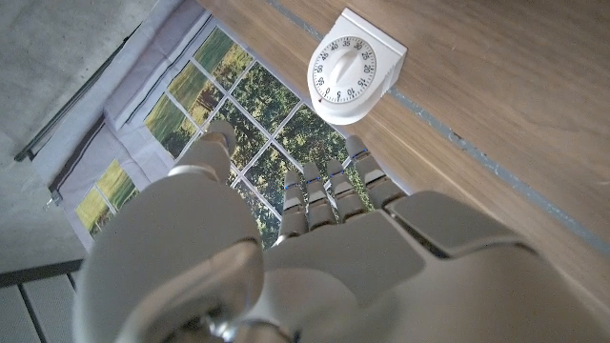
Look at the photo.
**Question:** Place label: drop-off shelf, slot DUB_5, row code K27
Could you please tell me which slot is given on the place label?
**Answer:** Slot DUB_5

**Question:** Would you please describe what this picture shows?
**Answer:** A robotic hand with grey fingers reaches over a wooden surface with a white dial on it, beside what looks like a printed scene of a window with trees and curtains.

**Question:** In three-dimensional space, how far apart are the spot at (x=121, y=56) and the timer at (x=355, y=67) (millimeters)?
**Answer:** Approx. 896 mm.

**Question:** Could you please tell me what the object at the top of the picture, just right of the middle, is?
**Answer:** It is a white dial kitchen timer.

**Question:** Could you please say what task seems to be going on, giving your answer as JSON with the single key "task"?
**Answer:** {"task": "the robotic hand seems to be reaching towards the timer, perhaps to grasp it"}

**Question:** Out of the spot at (x=493, y=190) and the spot at (x=287, y=41), which one is the farther away?
**Answer:** The spot at (x=287, y=41).

**Question:** Which one is closer up, the spot at (x=432, y=36) or the spot at (x=121, y=56)?
**Answer:** The spot at (x=432, y=36).

**Question:** Is it the case that the timer at (x=355, y=67) is closer to the camera than the spot at (x=469, y=77)? Write 1 for yes and 0 for no.
**Answer:** 0

